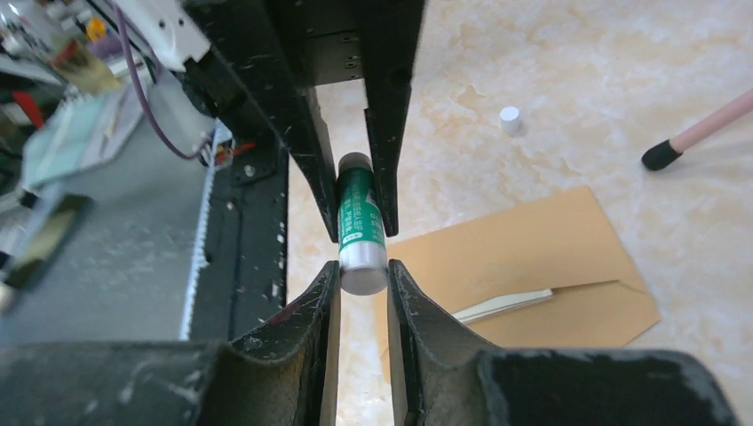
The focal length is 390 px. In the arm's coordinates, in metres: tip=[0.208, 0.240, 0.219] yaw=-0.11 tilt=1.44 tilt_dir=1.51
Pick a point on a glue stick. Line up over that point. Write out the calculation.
Glue stick: at (359, 215)
Going straight down, the gripper lands at: (366, 268)
Gap right in the picture ≈ -0.003 m
Gap up in the picture ≈ 0.023 m
Picture right, in the arm's axes = (cos(yaw), sin(yaw)) = (cos(-0.11), sin(-0.11)) = (0.994, -0.110)
Picture up, in the arm's axes = (-sin(yaw), cos(yaw)) = (0.110, 0.994)
Move = gap right × picture right + gap up × picture up = -0.003 × (0.994, -0.110) + 0.023 × (0.110, 0.994) = (0.000, 0.023) m
Target = tip + move = (0.208, 0.240) + (0.000, 0.023) = (0.208, 0.263) m
Distance to move = √(0.000² + 0.023²) = 0.023 m
Already lined up (within 0.02 m)? 0.023 ≥ 0.02, so no
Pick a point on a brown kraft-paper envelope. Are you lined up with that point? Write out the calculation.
Brown kraft-paper envelope: at (542, 246)
Going straight down, the gripper lands at: (366, 268)
Gap right in the picture ≈ 0.086 m
Gap up in the picture ≈ 0.096 m
Picture right, in the arm's axes = (cos(yaw), sin(yaw)) = (cos(-0.11), sin(-0.11)) = (0.994, -0.110)
Picture up, in the arm's axes = (-sin(yaw), cos(yaw)) = (0.110, 0.994)
Move = gap right × picture right + gap up × picture up = 0.086 × (0.994, -0.110) + 0.096 × (0.110, 0.994) = (0.096, 0.086) m
Target = tip + move = (0.208, 0.240) + (0.096, 0.086) = (0.304, 0.326) m
Distance to move = √(0.096² + 0.086²) = 0.129 m
Lined up (within 0.02 m)? 0.129 ≥ 0.02, so no
